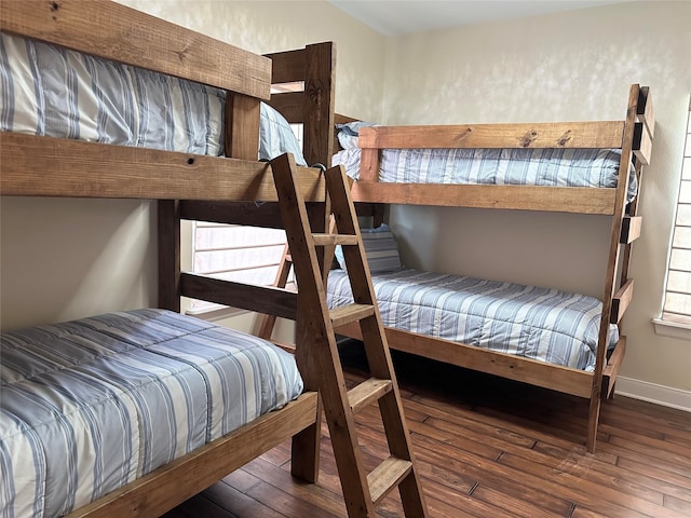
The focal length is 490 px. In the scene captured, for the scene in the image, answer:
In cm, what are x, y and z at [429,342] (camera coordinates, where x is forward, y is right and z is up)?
(267, 45, -45)

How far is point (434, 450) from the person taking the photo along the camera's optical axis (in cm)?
220

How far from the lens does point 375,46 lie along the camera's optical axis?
3654mm

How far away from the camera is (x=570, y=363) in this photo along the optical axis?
7.57 ft

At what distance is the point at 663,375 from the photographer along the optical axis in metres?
2.90

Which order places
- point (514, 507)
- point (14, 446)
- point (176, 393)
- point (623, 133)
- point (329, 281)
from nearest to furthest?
point (14, 446) → point (176, 393) → point (514, 507) → point (623, 133) → point (329, 281)

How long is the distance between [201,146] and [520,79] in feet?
8.63

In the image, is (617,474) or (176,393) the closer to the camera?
(176,393)

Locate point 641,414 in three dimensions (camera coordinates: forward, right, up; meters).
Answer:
(2.72, 1.63, -0.86)

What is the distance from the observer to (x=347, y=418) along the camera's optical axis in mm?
1390

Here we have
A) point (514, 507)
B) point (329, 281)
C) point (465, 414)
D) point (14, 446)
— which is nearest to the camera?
point (14, 446)

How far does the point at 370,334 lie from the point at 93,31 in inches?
45.7

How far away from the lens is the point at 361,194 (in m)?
3.06

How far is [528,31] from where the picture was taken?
322 cm

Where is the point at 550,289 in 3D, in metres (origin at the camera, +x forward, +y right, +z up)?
(3.13, 1.30, -0.20)

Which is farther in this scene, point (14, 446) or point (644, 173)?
point (644, 173)

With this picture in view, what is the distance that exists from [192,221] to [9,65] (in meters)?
1.60

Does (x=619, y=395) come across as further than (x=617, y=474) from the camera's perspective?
Yes

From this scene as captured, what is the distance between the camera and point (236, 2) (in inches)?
99.5

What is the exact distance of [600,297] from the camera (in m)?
3.05

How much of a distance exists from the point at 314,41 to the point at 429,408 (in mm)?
2291

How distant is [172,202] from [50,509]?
4.92 ft

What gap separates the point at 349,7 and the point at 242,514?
297 cm
